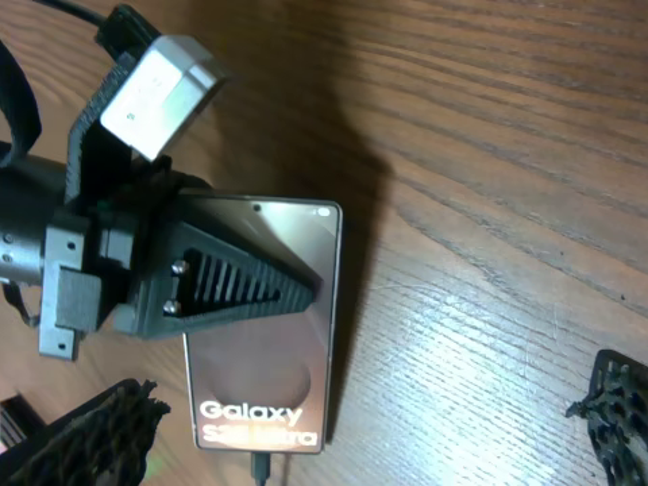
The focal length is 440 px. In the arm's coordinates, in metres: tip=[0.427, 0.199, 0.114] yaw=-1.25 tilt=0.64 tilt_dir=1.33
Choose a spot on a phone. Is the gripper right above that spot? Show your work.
Phone: pixel (258, 359)
Spot straight below the gripper: (499, 295)
Offset right in the picture ≈ -0.113 m
Offset up in the picture ≈ -0.042 m
Picture right, in the arm's axes = (cos(yaw), sin(yaw)) = (cos(-1.25), sin(-1.25)) = (0.315, -0.949)
Picture up, in the arm's axes = (-sin(yaw), cos(yaw)) = (0.949, 0.315)
Move = offset right · picture right + offset up · picture up = -0.113 · (0.315, -0.949) + (-0.042) · (0.949, 0.315) = (-0.075, 0.094) m
New position = tip + move = (0.427, 0.199) + (-0.075, 0.094) = (0.352, 0.293) m
Length of the move = √((-0.075)² + 0.094²) = 0.120 m
Lined up (within 0.02 m)? 0.120 ≥ 0.02, so no
